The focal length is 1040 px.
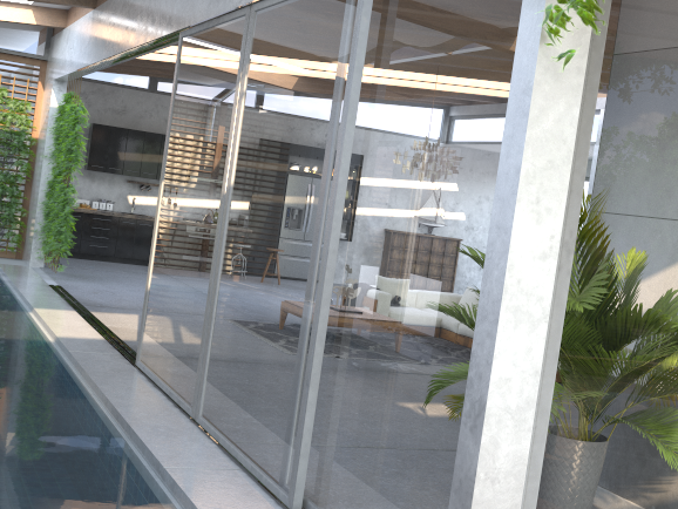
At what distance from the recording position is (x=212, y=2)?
24.6 feet

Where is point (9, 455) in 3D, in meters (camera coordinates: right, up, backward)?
(-1.79, -1.09, -5.67)

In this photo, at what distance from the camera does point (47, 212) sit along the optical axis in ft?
48.5

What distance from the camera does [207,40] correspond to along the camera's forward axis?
24.9 feet

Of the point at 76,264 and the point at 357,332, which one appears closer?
the point at 357,332

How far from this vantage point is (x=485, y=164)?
400cm

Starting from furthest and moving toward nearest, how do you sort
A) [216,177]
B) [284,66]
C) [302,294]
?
[216,177], [284,66], [302,294]

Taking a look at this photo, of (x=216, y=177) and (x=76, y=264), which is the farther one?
(x=76, y=264)

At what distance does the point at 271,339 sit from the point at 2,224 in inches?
439

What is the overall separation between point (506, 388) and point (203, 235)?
12.6 ft

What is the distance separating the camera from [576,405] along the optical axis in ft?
12.6

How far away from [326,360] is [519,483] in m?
1.65

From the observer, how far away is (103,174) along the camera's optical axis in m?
18.1

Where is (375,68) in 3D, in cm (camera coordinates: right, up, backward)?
(18, 90, -502)

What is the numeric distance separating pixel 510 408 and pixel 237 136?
348 centimetres

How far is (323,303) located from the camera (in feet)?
16.7

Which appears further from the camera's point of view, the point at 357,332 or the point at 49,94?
the point at 49,94

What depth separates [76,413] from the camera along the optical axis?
685 cm

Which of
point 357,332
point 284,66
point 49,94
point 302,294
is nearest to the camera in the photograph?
point 357,332

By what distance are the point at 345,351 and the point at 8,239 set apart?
39.3 feet

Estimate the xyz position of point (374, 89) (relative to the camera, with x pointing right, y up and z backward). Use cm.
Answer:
(17, 80, -501)

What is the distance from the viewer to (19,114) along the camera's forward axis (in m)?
15.7

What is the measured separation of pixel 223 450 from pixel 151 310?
2333mm
